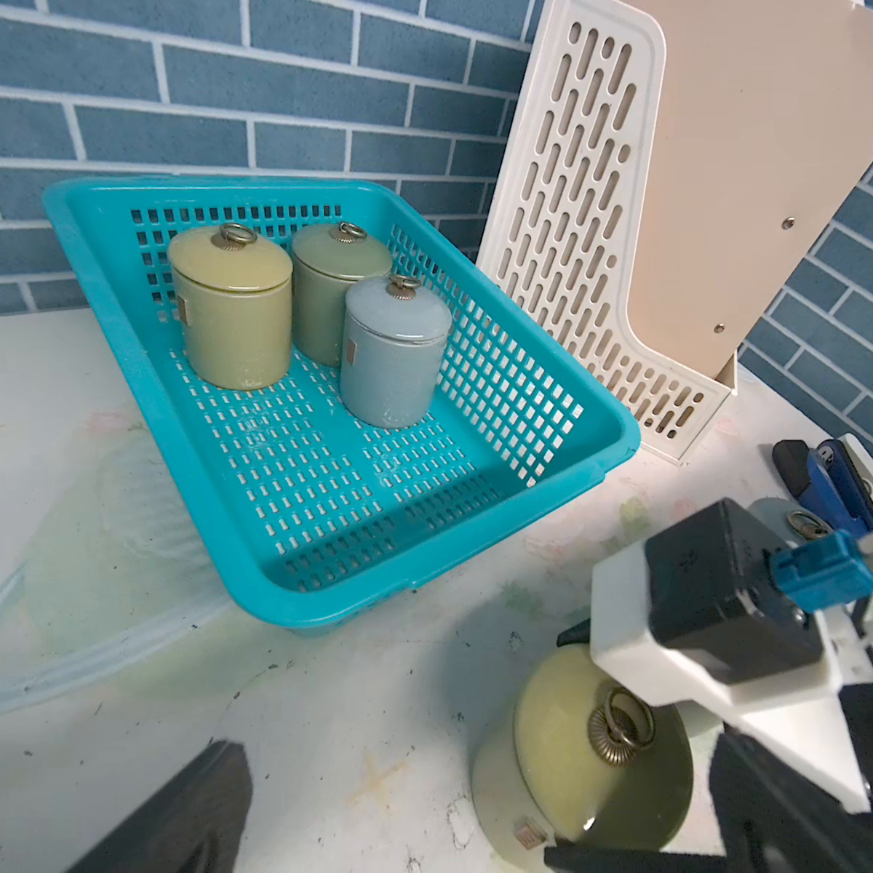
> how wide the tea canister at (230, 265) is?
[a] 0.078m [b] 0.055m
a
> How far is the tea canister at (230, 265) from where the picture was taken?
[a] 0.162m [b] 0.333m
b
